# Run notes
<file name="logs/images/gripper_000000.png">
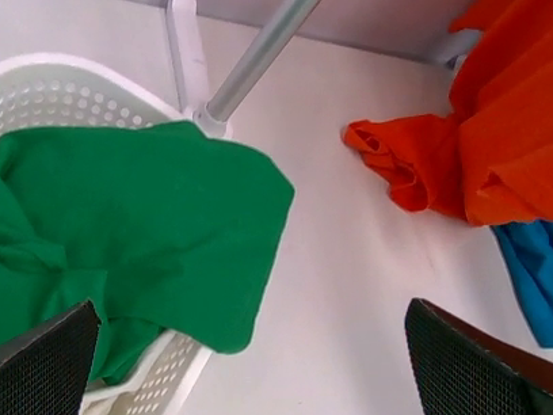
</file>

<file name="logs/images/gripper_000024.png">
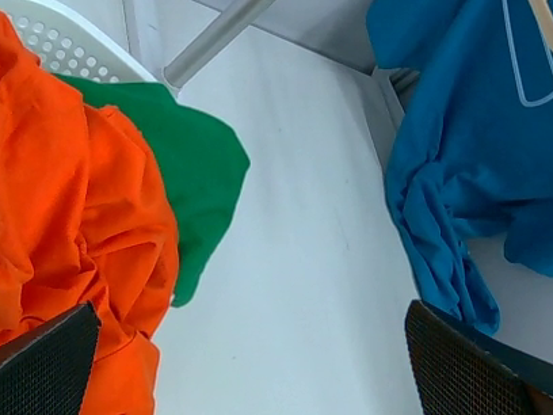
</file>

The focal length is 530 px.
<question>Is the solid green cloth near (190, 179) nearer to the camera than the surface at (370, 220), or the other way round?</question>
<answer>Looks like the solid green cloth near (190, 179).</answer>
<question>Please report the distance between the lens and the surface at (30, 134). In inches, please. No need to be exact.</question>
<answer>About 11 inches.</answer>
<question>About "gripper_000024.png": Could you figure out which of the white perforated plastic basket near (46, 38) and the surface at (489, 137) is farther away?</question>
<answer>The surface at (489, 137) is the farther one.</answer>
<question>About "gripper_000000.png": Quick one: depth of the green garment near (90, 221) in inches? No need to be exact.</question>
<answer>Maybe 13 inches.</answer>
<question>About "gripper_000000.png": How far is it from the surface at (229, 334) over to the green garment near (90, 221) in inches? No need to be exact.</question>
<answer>The distance is about 5 inches.</answer>
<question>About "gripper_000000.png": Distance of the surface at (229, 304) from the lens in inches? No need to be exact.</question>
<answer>It's 14 inches away.</answer>
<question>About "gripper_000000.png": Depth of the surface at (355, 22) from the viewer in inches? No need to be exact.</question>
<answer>Around 30 inches.</answer>
